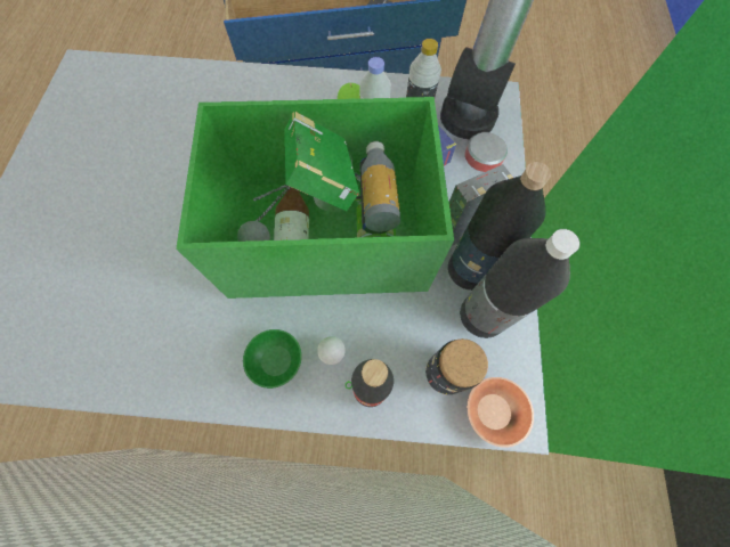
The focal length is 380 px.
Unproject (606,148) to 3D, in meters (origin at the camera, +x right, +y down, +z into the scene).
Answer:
(0.645, -0.334, 1.029)

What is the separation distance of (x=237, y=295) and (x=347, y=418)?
29.7 cm

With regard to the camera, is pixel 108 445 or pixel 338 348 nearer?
pixel 338 348

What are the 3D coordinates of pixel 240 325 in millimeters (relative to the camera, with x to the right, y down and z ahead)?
(-230, 96, 708)

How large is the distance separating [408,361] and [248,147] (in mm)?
489

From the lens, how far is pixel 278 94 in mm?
914

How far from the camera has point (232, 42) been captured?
4.295ft

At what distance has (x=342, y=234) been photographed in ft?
2.546

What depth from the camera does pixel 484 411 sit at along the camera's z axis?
654mm

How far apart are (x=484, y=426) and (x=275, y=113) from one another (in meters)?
0.626

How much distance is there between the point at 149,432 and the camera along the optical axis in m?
1.478

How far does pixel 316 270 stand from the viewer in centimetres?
61.5

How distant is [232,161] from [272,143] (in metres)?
0.100

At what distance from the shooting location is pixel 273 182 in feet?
2.670

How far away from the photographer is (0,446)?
1455 mm

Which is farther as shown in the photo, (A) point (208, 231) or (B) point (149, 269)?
(B) point (149, 269)

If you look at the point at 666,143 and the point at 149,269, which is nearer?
the point at 149,269
